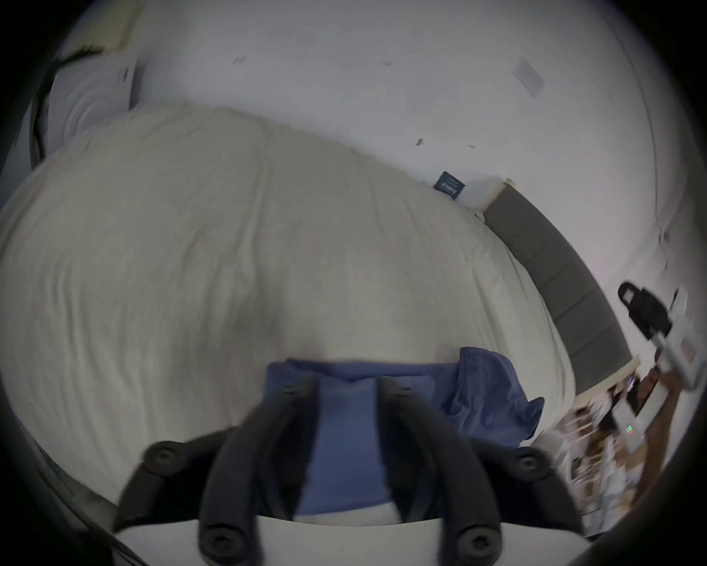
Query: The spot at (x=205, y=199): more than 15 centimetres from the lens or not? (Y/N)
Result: Y
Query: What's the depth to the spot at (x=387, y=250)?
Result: 39.0 centimetres
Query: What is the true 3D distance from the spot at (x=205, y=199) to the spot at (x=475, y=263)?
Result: 67.3 centimetres
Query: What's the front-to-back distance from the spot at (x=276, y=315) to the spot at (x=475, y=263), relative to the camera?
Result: 36.1 centimetres
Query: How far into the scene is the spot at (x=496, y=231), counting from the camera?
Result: 100.2 centimetres
